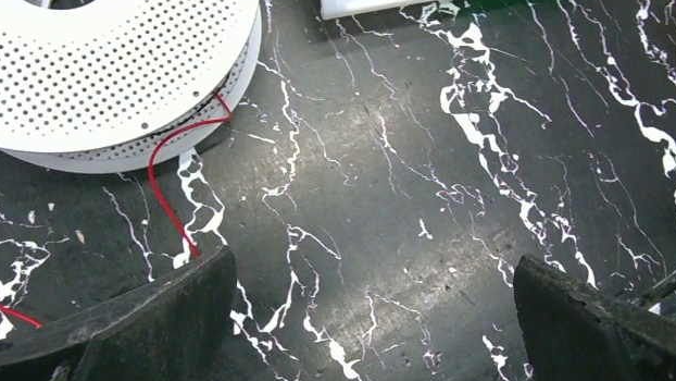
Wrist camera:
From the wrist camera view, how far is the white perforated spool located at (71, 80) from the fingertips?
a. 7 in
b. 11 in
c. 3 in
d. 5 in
a.
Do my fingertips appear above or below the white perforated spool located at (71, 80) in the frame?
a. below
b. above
a.
